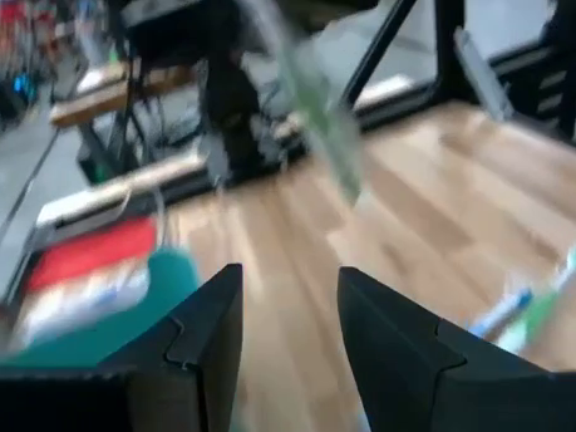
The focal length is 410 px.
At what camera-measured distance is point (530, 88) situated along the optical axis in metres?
0.719

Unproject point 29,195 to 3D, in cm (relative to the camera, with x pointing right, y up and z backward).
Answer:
(-204.8, 16.4, -306.4)

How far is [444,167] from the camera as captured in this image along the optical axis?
54.7 centimetres

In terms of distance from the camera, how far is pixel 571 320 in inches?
12.91

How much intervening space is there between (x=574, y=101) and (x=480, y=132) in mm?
280

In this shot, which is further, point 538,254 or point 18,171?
point 18,171

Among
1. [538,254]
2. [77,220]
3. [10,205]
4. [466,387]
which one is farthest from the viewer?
[10,205]

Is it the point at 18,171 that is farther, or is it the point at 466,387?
the point at 18,171

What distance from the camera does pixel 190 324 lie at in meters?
0.070

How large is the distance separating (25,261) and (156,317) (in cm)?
35.0

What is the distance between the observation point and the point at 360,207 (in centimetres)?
52.3

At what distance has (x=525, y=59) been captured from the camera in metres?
0.714

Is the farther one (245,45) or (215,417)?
(245,45)

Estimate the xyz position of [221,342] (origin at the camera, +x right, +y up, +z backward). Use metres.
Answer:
(-0.012, -0.022, -0.070)

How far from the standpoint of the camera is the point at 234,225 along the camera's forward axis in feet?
1.858

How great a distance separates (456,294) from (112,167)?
156.6 centimetres

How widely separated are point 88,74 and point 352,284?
2.391 m

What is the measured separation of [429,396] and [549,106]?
833mm

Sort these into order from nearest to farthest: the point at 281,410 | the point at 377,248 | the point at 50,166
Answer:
1. the point at 281,410
2. the point at 377,248
3. the point at 50,166

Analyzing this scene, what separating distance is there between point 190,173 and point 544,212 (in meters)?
0.518

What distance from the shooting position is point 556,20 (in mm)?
715

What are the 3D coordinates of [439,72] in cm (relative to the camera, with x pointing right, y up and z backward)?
(24.3, 23.1, -67.2)

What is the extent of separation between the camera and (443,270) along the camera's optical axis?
1.318 ft
